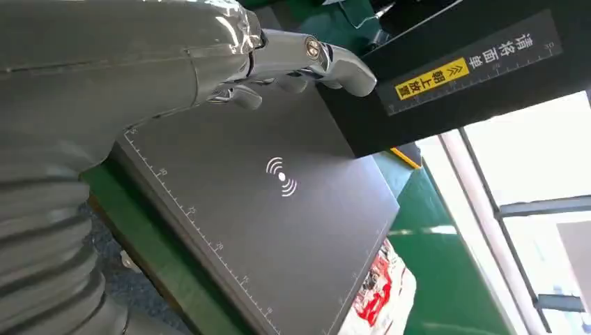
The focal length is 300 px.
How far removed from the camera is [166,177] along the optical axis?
0.30 meters

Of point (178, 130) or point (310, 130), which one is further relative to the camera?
point (310, 130)

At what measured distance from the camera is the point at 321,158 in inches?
18.77

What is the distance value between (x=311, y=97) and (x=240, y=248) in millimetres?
278

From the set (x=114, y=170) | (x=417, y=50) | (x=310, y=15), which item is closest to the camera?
(x=114, y=170)

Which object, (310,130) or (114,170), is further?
(310,130)

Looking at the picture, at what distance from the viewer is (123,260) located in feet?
2.92

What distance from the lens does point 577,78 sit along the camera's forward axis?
342 millimetres

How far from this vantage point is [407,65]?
16.70 inches

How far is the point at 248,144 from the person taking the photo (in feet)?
1.26

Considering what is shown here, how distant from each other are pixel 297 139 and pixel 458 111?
235 mm

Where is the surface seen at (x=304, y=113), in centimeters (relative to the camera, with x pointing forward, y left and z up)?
(47.8, -0.6, 8.9)

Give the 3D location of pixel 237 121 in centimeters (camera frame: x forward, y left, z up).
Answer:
(38.1, 8.1, 6.0)

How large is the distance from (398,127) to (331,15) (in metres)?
0.33

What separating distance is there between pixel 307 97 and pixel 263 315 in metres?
0.33

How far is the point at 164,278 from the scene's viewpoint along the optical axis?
12.25 inches

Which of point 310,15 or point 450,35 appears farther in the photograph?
point 310,15

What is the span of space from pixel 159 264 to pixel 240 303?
0.10 m

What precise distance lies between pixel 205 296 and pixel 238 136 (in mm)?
189

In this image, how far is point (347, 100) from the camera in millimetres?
495

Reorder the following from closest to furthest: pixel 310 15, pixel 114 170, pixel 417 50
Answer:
pixel 114 170
pixel 417 50
pixel 310 15

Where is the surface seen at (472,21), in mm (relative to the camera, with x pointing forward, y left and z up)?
(363, -212, 181)

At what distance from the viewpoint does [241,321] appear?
0.33 metres
